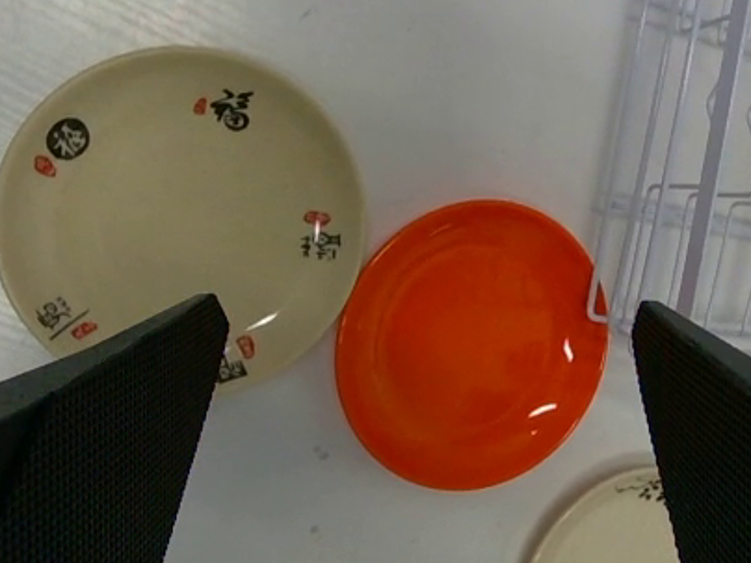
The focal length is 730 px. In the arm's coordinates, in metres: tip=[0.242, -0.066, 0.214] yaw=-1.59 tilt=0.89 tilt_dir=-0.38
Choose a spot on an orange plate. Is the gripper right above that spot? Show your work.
Orange plate: pixel (471, 342)
Where the gripper would land: (270, 235)
Offset right in the image: about 0.101 m
Offset up in the image: about -0.058 m
Image right, in the arm's axes = (cos(yaw), sin(yaw)) = (cos(-1.59), sin(-1.59)) = (-0.019, -1.000)
Image up, in the arm's axes = (-sin(yaw), cos(yaw)) = (1.000, -0.019)
Move = offset right * image right + offset up * image up = 0.101 * (-0.019, -1.000) + (-0.058) * (1.000, -0.019) = (-0.060, -0.100) m
Goal = tip + move = (0.242, -0.066) + (-0.060, -0.100) = (0.182, -0.166) m
Distance to move = sqrt((-0.060)^2 + (-0.100)^2) = 0.117 m
Lined up (within 0.02 m)? 0.117 >= 0.02, so no
